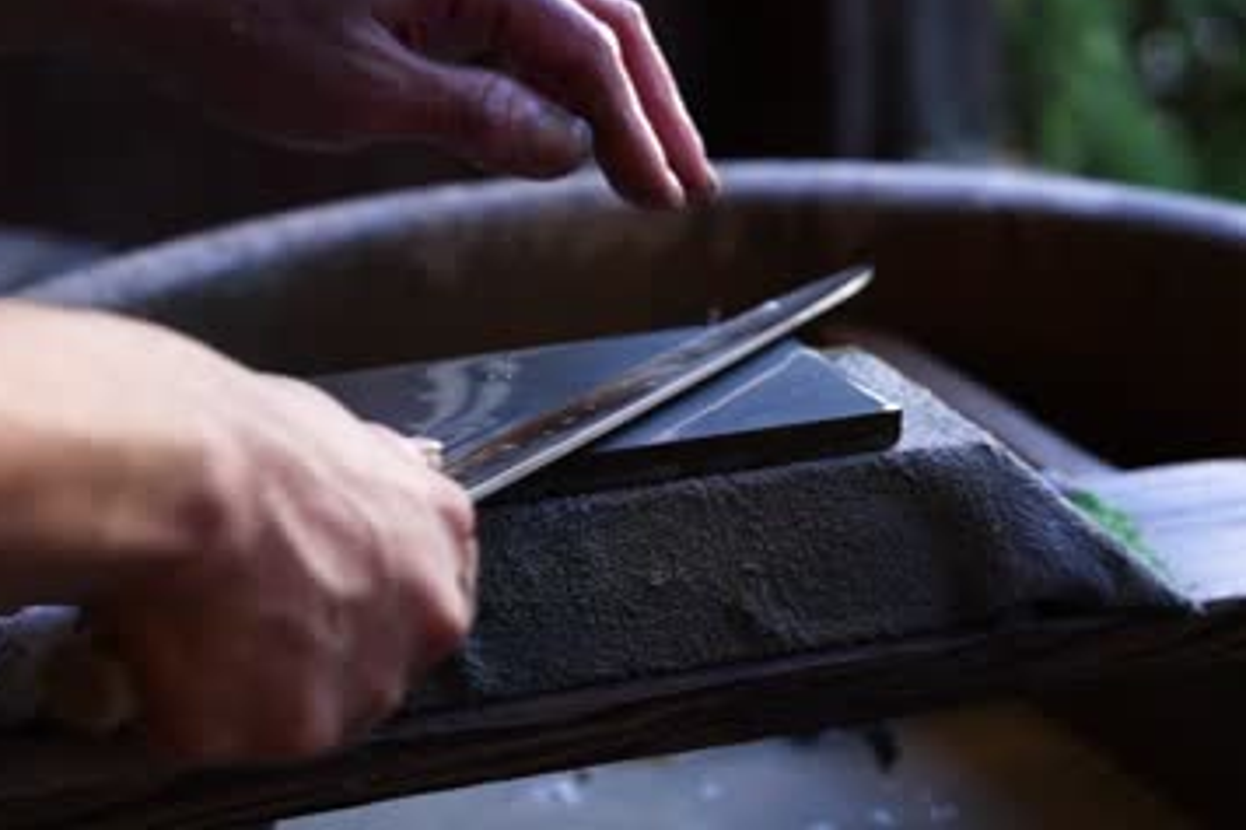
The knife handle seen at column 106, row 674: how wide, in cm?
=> Roughly 2.7 centimetres.
